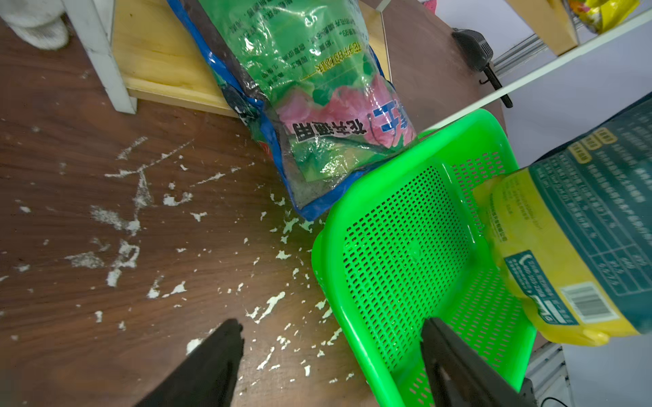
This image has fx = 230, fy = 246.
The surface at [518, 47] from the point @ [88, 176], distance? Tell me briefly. 952 mm
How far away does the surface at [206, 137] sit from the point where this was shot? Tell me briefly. About 215 mm from the camera.
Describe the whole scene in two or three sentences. A bright green plastic basket with a perforated surface sits on a worn brown wooden surface with pale chipped patches. A green plastic bag with a pink flower printed on it lies beside the basket, and a yellow and dark teal package is at the right. Two dark, blurry gripper fingers reach in from the bottom edge.
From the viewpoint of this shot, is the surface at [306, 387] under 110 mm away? no
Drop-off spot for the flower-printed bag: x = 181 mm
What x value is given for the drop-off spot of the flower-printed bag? The drop-off spot's x value is 181 mm.
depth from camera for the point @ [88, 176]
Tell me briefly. Around 167 mm.
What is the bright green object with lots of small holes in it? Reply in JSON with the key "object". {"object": "plastic basket"}
